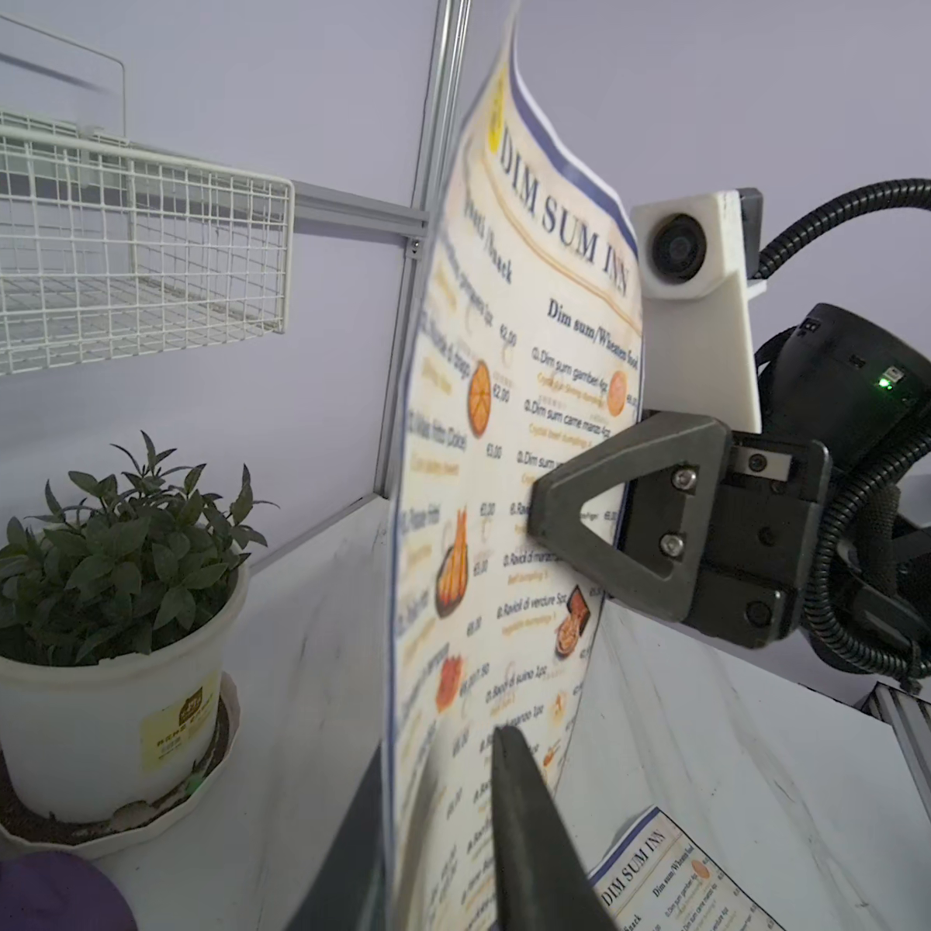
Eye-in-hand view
* **end effector lateral offset to the menus at (521, 370):** 15 millimetres right
* **end effector lateral offset to the potted plant:** 220 millimetres left
* **vertical end effector jog to the menus at (521, 370) in wrist frame:** 48 millimetres up
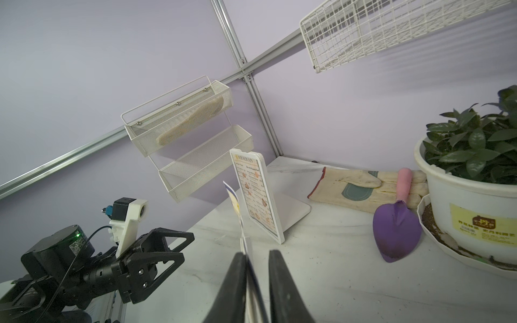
* **end effector lateral offset to the purple trowel:** 254 millimetres right
* **end effector lateral offset to the potted plant:** 245 millimetres right
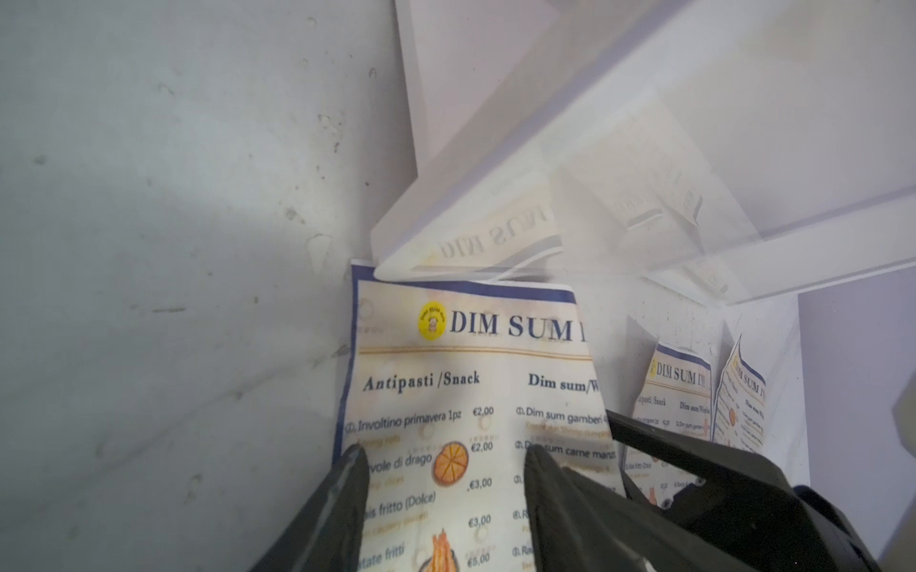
* **end effector lateral offset to the menu at (472, 382):** 8 millimetres right
